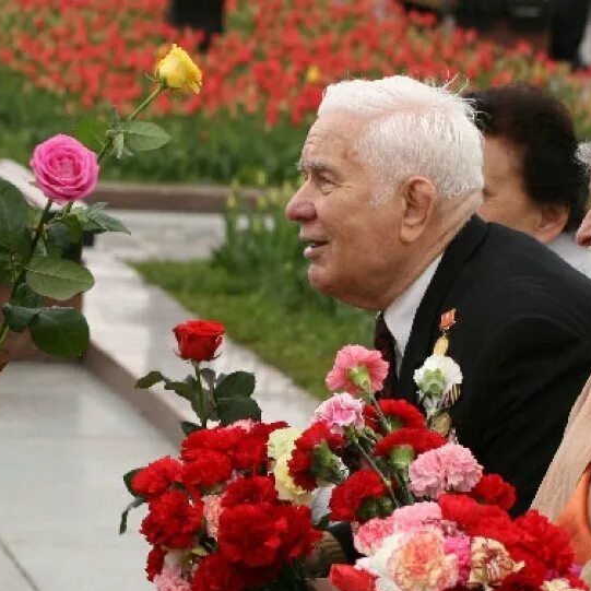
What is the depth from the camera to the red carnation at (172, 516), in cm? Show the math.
Opposite edges: (141, 521), (202, 521)
True span parallel to the image plane ≈ 9.3 cm
Apparent span = 202 - 141 = 61 px
Focal length ≈ 4240 px
Depth = focal length * true span / apparent span = 4240 * 9.3 / 61 = 646.4 cm
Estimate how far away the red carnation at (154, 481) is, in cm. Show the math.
Opposite edges: (128, 489), (181, 464)
True span parallel to the image plane ≈ 9.1 cm
Apparent span = sqrt((181 - 128)^2 + (489 - 464)^2) = 59 px
Depth = focal length * true span / apparent span = 4240 * 9.1 / 59 = 654.0 cm
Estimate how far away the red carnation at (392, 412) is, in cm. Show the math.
Opposite edges: (367, 417), (421, 413)
True span parallel to the image plane ≈ 8.0 cm
Apparent span = sqrt((421 - 367)^2 + (417 - 413)^2) = 54 px
Depth = focal length * true span / apparent span = 4240 * 8.0 / 54 = 628.1 cm
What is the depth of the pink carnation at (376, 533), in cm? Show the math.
Opposite edges: (393, 516), (357, 552)
True span parallel to the image plane ≈ 6.6 cm
Apparent span = sqrt((393 - 357)^2 + (552 - 516)^2) = 51 px
Depth = focal length * true span / apparent span = 4240 * 6.6 / 51 = 548.7 cm
